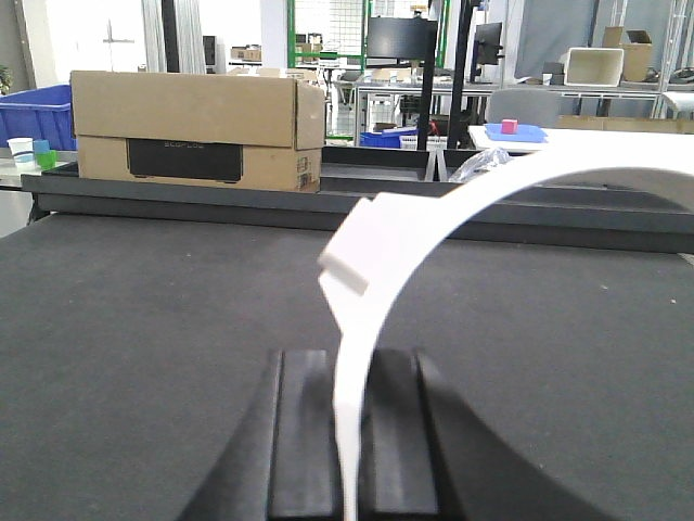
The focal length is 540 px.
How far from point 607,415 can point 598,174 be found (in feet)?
1.795

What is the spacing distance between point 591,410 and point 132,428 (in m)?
0.471

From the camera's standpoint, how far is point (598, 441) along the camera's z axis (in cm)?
52.9

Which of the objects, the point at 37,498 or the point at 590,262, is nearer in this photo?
the point at 37,498

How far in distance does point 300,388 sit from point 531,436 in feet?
1.667

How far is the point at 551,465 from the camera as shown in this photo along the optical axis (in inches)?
19.66

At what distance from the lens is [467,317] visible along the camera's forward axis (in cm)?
75.5

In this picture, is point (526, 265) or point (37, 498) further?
point (526, 265)

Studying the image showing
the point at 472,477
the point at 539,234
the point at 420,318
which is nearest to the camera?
the point at 472,477

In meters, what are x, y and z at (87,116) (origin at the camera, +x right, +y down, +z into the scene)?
(-0.524, -0.254, 1.094)

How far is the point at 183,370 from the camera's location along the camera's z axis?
0.631 m

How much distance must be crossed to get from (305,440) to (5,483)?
1.695 feet

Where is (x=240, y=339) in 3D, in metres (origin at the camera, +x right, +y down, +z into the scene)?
(-0.138, 0.125, 0.696)

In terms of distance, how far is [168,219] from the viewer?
3.694 ft

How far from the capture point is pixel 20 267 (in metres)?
0.902

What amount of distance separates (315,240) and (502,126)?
162.1 cm

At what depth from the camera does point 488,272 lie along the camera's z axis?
2.928ft

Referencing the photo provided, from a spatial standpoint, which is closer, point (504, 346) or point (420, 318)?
point (504, 346)

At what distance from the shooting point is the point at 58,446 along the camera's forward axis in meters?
0.514

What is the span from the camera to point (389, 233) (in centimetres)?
11.4

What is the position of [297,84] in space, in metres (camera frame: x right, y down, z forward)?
(-0.091, -0.290, 0.988)

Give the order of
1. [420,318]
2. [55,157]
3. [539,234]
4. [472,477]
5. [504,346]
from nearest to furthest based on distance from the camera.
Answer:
[472,477] < [504,346] < [420,318] < [539,234] < [55,157]
